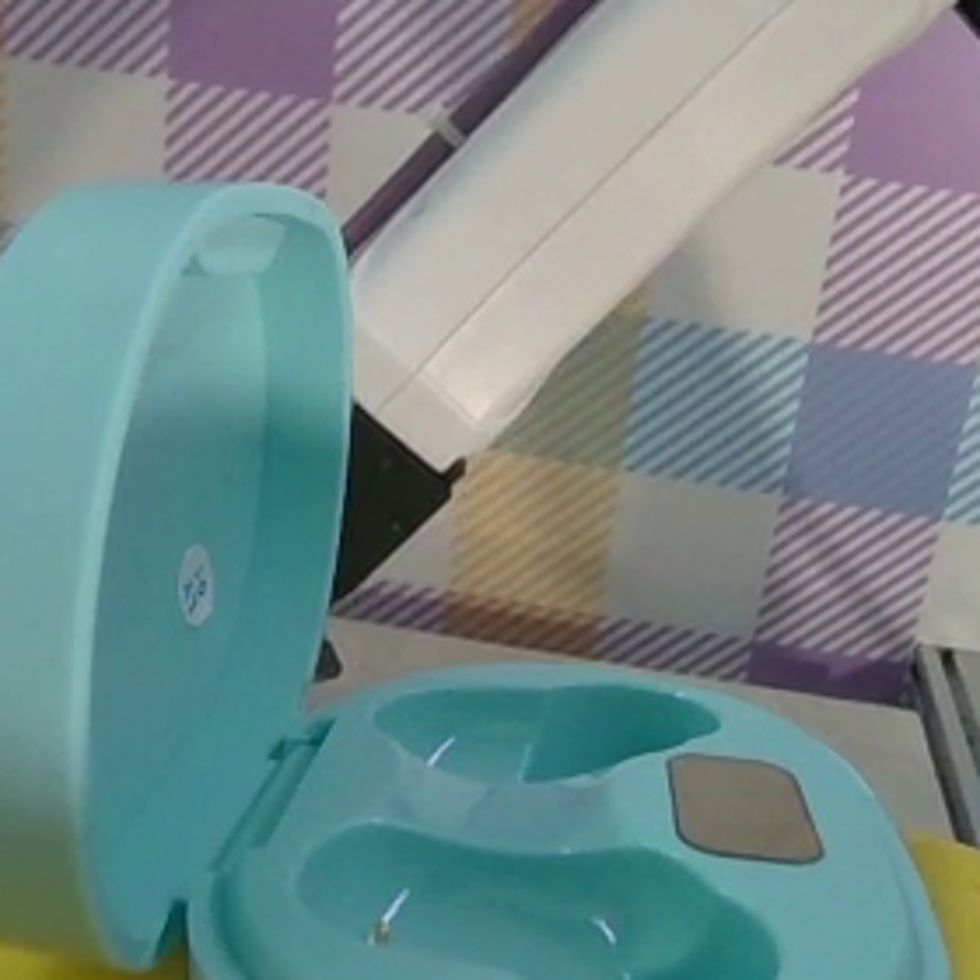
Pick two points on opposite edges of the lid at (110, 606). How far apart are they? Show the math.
Actual size: about 3.5 cm
Edge pixels: (58, 949), (175, 188)
Size in pixels = sqrt((175 - 58)^2 + (949 - 188)^2) = 770 px
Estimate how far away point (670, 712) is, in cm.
10.0
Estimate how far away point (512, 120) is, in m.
0.324
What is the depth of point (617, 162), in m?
0.324
